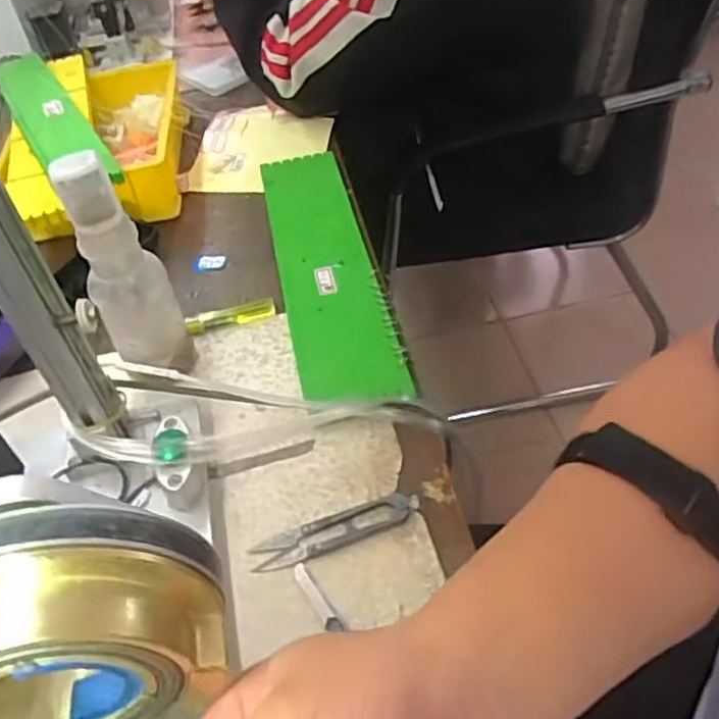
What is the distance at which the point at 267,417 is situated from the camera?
0.521m

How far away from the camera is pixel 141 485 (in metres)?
0.457

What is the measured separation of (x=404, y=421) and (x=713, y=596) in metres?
0.218

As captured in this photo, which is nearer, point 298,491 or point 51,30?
point 298,491

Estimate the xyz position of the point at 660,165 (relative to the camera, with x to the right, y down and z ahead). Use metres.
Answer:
(0.465, -0.301, 1.070)

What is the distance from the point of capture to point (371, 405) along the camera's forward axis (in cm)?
49.5

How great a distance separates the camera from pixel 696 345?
0.377m

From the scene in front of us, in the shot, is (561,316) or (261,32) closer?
(261,32)

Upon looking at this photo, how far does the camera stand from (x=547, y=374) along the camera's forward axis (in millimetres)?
1412

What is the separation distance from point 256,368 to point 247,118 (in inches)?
14.70

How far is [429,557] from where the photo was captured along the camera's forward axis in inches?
17.24

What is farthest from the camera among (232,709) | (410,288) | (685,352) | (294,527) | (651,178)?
(410,288)

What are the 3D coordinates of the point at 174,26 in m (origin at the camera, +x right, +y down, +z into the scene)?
(-0.270, -0.487, 0.964)

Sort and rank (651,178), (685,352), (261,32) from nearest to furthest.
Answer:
(685,352) → (261,32) → (651,178)

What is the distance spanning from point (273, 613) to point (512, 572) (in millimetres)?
171

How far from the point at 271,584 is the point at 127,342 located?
0.669 ft

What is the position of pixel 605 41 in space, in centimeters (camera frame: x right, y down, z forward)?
(33.3, -43.1, 91.7)

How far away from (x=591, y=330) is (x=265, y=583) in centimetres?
111.8

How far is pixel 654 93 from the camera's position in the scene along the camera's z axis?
34.65 inches

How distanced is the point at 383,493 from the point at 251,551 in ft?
0.301

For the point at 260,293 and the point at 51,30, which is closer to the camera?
the point at 260,293

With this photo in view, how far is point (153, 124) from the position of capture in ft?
2.522

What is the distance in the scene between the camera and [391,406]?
49.4cm
